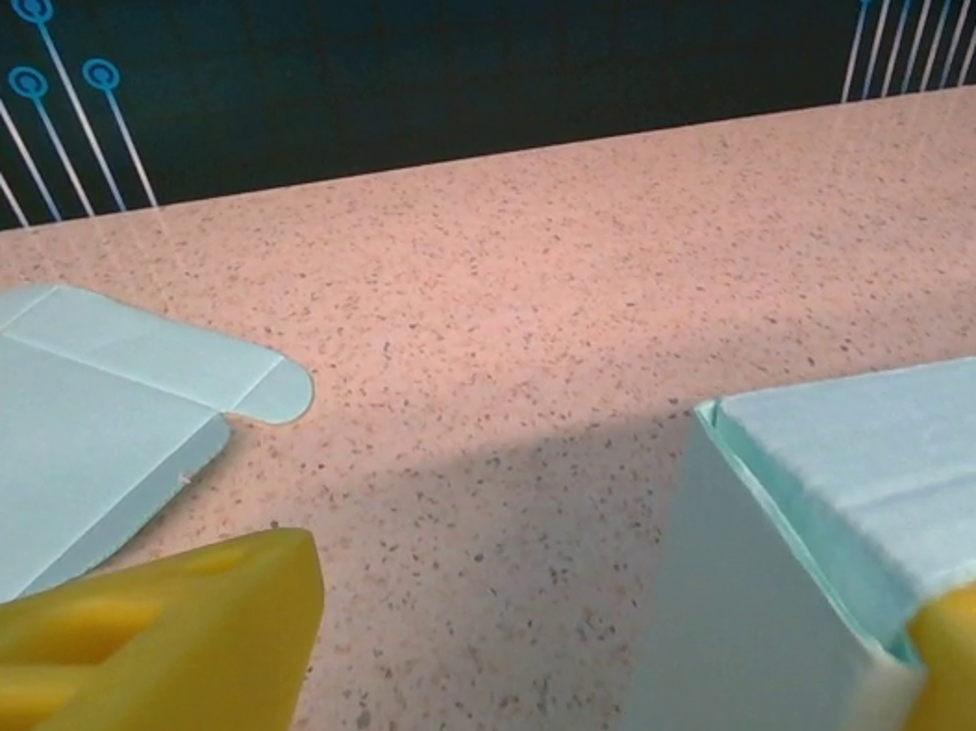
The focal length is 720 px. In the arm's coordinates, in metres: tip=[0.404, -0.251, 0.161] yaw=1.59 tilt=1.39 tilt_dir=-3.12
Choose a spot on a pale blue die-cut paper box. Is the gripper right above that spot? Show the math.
Pale blue die-cut paper box: pixel (104, 395)
Where the gripper would land: below the picture
Error right in the picture ≈ -0.213 m
Error up in the picture ≈ 0.174 m
Picture right, in the arm's axes = (cos(yaw), sin(yaw)) = (cos(1.59), sin(1.59)) = (-0.019, 1.000)
Picture up, in the arm's axes = (-sin(yaw), cos(yaw)) = (-1.000, -0.019)
Move = error right × picture right + error up × picture up = -0.213 × (-0.019, 1.000) + 0.174 × (-1.000, -0.019) = (-0.170, -0.216) m
New position = tip + move = (0.404, -0.251) + (-0.170, -0.216) = (0.234, -0.467) m
Length of the move = √((-0.170)² + (-0.216)²) = 0.275 m
Lined up (within 0.02 m)? 0.275 ≥ 0.02, so no
